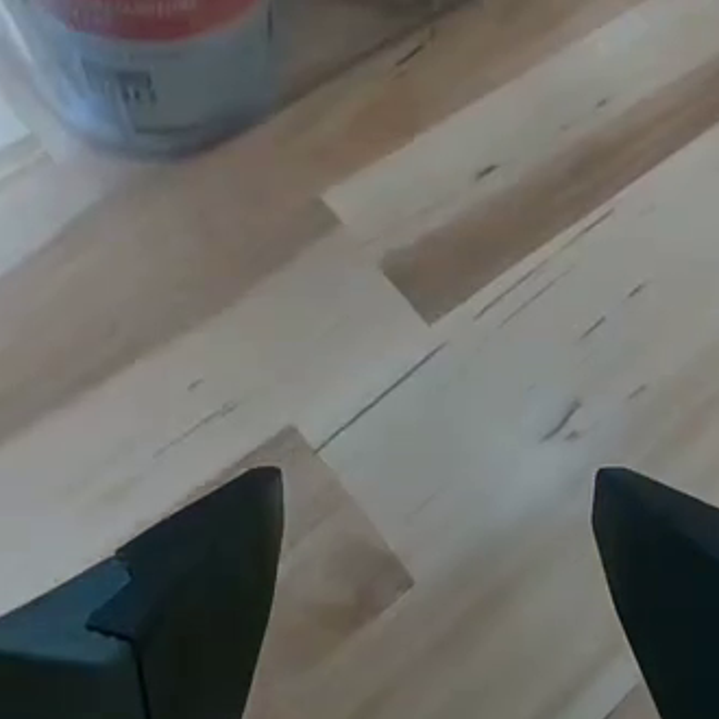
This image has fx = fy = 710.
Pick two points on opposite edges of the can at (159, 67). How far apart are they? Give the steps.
Physical span ~ 5.5 cm
Edges: (38, 67), (275, 67)
Span in pixels = 275 - 38 = 237 px
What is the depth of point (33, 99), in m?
0.18
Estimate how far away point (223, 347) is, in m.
0.16
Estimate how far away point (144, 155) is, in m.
0.17
